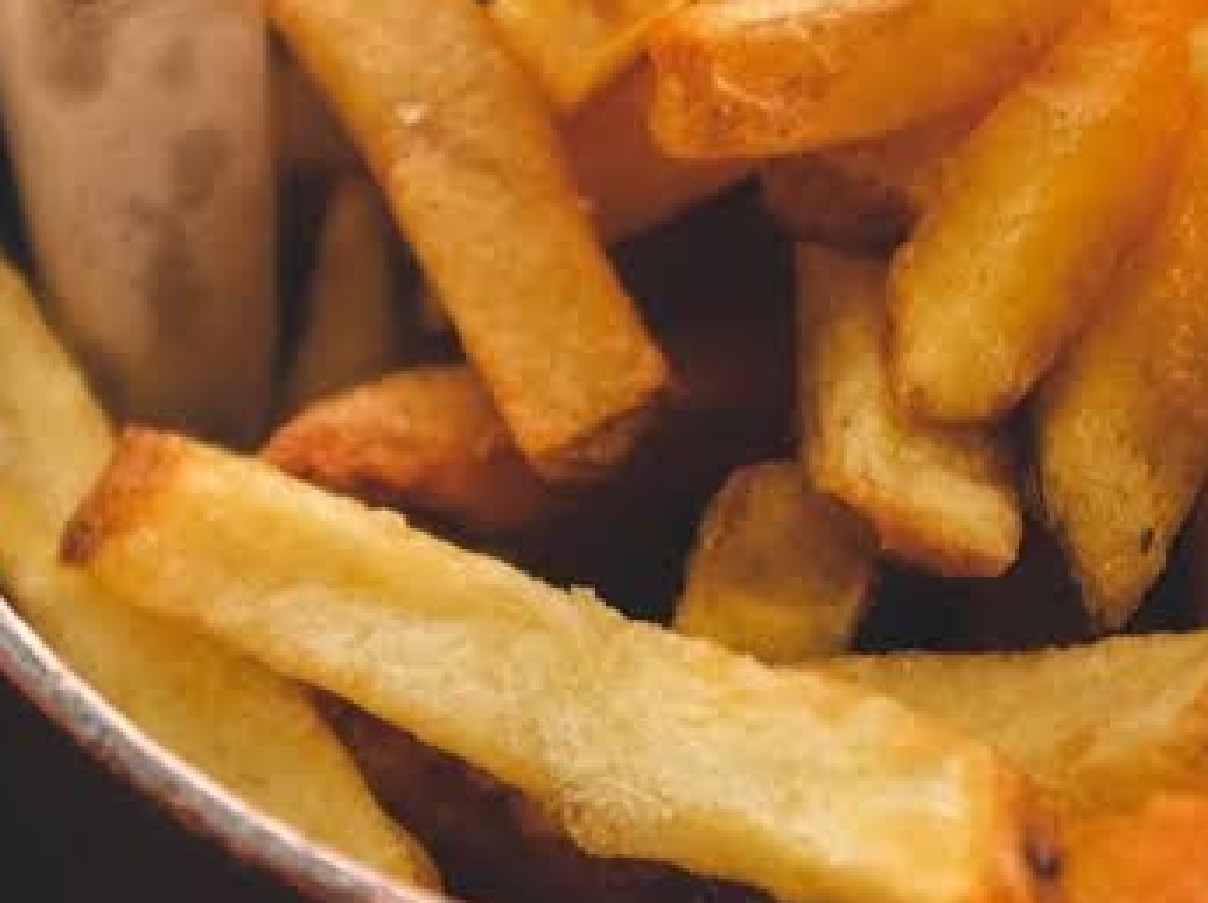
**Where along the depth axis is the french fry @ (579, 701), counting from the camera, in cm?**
That's 29.2 centimeters.

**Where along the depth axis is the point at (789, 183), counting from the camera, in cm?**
That's 31.0 centimeters.

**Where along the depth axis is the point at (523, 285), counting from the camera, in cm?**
That's 31.1 centimeters.

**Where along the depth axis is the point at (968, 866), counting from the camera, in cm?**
That's 27.4 centimeters.

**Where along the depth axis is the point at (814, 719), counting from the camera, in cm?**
That's 28.7 centimeters.

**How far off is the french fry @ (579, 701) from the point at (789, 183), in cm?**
approx 4.0 centimeters

